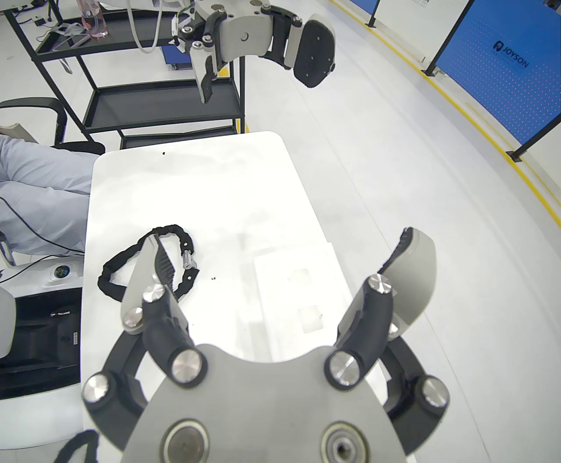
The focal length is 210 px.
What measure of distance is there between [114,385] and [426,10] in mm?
4262

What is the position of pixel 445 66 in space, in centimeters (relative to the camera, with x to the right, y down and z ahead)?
(233.0, -213.2, 255.8)

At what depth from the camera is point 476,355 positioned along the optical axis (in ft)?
3.380

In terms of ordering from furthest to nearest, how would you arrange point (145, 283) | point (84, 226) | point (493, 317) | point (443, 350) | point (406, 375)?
point (493, 317)
point (443, 350)
point (84, 226)
point (145, 283)
point (406, 375)

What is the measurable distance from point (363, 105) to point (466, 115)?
139.6cm

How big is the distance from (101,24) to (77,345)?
124.1 cm

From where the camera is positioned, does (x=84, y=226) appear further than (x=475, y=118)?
No

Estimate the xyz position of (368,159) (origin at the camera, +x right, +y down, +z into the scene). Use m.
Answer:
(0.778, -0.533, 1.686)

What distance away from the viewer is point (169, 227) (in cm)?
51.2

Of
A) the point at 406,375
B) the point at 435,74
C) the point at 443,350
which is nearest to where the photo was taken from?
the point at 406,375

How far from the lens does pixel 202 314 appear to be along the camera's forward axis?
18.00 inches

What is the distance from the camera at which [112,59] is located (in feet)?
6.661

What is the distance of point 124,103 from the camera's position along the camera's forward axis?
3.397 feet

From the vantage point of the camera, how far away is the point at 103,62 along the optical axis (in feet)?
6.516

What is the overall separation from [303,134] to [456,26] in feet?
8.762

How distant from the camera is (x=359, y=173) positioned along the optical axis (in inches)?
62.77

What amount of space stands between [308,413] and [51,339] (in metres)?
1.024

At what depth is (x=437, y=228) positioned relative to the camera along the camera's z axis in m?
1.415

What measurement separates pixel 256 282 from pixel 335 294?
186mm

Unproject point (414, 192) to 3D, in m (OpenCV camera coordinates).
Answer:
(1.091, -0.248, 1.564)

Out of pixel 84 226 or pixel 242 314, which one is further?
pixel 84 226

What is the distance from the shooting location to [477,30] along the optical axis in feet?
6.792

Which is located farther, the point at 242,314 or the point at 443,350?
the point at 443,350
